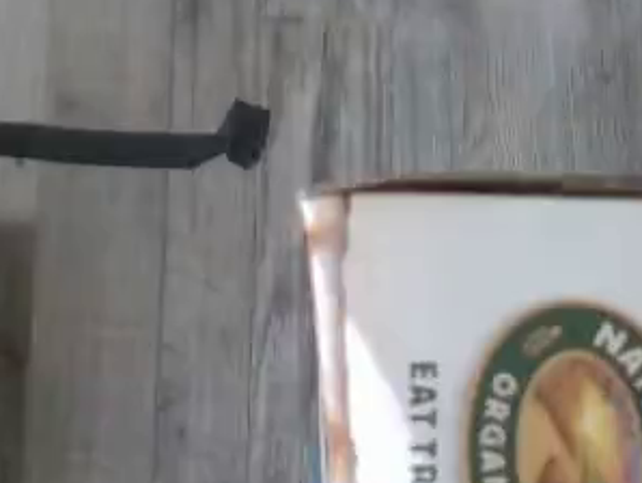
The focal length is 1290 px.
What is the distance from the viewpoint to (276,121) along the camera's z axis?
67.0 cm

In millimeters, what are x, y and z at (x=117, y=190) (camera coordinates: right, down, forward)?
(-105, -26, 669)

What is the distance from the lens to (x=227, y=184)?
2.189 ft

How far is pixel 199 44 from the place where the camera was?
677 millimetres

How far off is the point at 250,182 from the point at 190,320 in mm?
77

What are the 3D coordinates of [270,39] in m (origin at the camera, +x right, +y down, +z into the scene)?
(-0.027, -0.106, 0.676)

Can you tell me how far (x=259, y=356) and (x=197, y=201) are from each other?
3.37 inches

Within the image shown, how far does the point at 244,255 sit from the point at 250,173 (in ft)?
0.139

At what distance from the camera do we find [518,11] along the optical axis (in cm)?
67.3

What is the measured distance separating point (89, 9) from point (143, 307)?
16.1 centimetres

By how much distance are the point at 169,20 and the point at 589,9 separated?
0.220m

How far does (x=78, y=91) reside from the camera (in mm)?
677

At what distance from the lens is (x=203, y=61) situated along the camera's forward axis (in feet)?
2.218

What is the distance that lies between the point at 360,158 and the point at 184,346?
0.430 feet

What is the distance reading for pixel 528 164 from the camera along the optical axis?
0.664 metres

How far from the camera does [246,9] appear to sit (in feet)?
2.225

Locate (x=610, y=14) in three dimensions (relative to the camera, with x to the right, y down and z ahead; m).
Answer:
(0.151, -0.118, 0.672)

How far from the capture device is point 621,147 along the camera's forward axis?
66.3 centimetres
